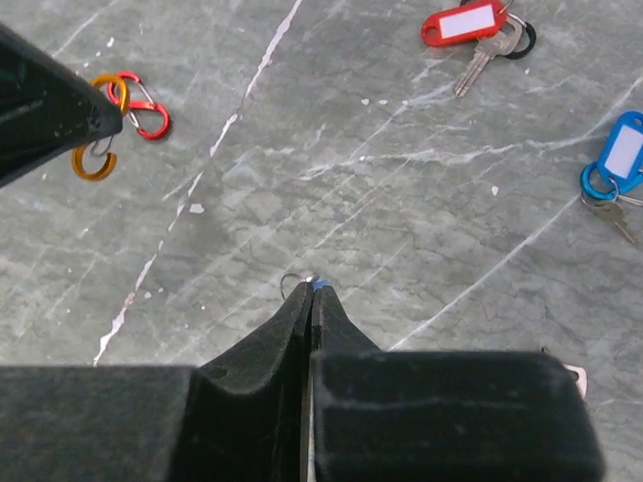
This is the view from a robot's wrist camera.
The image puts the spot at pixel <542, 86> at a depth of 25 centimeters.
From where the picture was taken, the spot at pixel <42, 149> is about 17 centimeters away.
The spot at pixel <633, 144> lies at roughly 23 centimeters from the camera.
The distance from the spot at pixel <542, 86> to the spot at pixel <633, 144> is 6 centimeters.
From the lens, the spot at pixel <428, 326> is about 24 centimeters away.
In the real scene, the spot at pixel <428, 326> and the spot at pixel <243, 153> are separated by 15 centimeters, point to point.
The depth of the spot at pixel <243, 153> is 27 centimeters.
